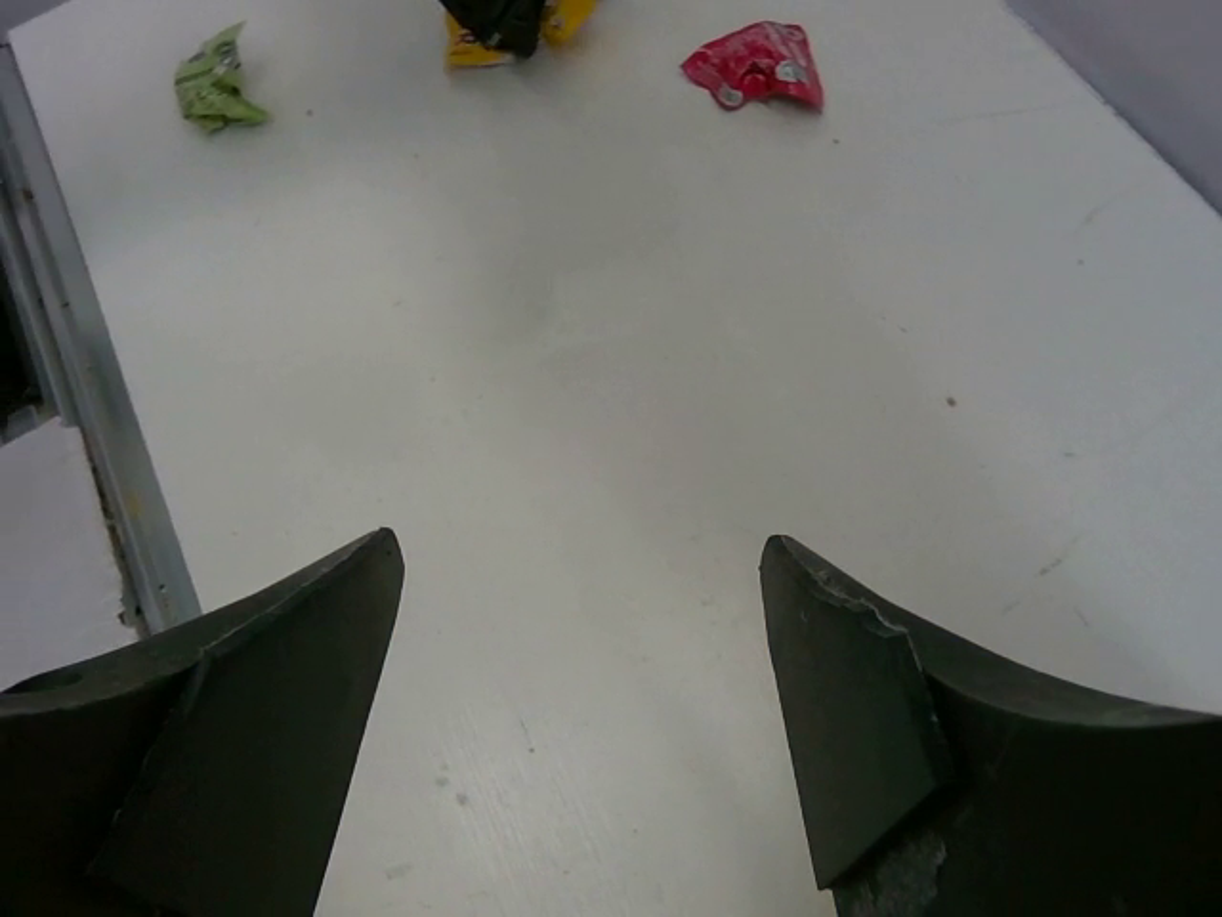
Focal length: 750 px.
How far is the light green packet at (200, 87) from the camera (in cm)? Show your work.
Real size ≈ 5.6 cm
Endpoints: (176, 95), (242, 75)
Size in the image = √((242 − 176)² + (95 − 75)²) = 69 px
Distance from the camera = focal length × real size / size in the image = 750 × 5.6 / 69 = 60.9 cm
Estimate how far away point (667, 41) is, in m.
0.573
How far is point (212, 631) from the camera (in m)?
0.093
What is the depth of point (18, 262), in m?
0.586
